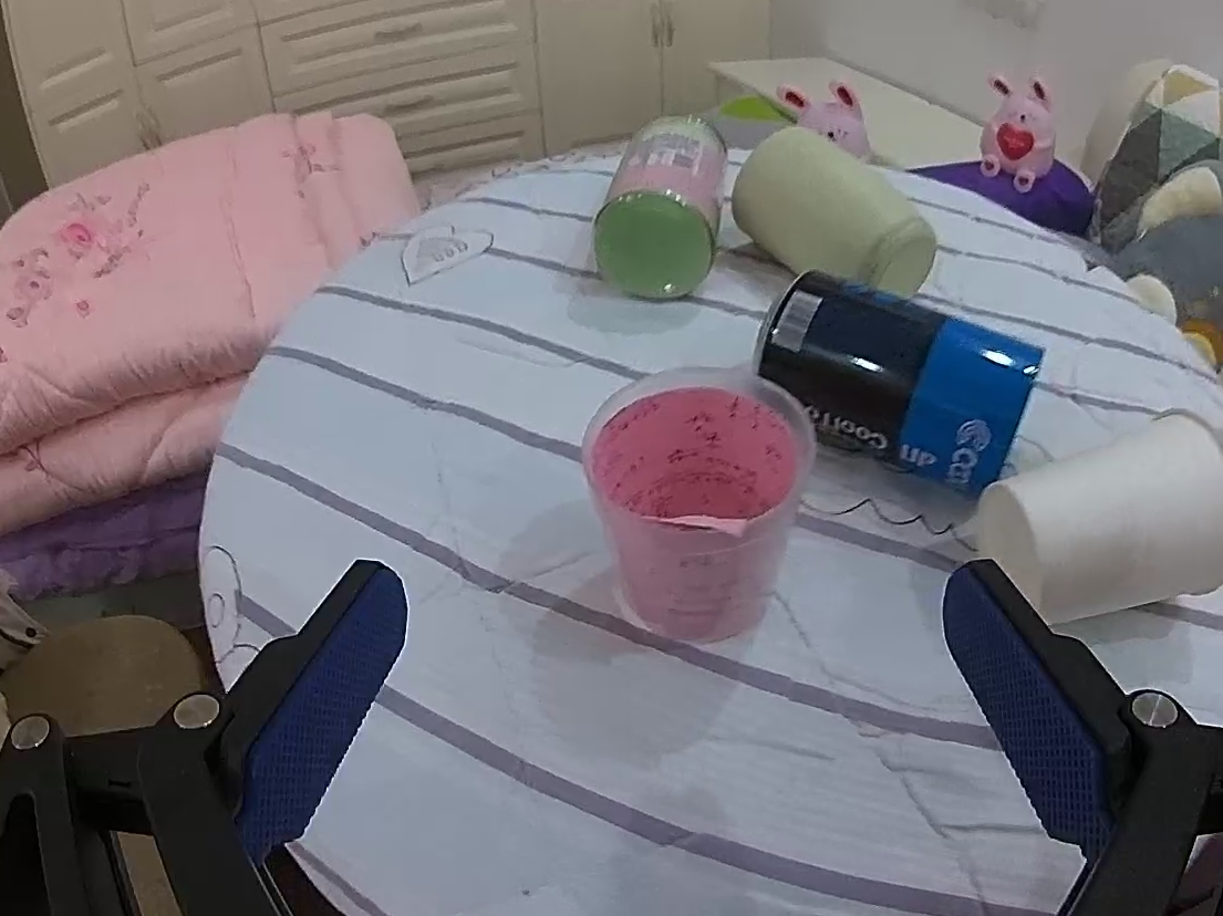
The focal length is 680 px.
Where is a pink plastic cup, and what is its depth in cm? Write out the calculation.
Location: (706, 447)
Edge pixels: (645, 624), (724, 370)
Span in the image = √((724 - 645)² + (624 - 370)²) = 266 px
Physical span ≈ 8.5 cm
Distance from the camera = focal length · physical span / span in the image = 680 · 8.5 / 266 = 21.7 cm
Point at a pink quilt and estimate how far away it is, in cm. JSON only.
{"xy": [85, 367], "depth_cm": 57.0}
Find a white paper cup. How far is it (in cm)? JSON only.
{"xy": [1130, 522], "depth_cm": 17.8}
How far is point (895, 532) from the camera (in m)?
0.246
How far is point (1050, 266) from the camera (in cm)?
40.8
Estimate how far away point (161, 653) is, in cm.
45.0
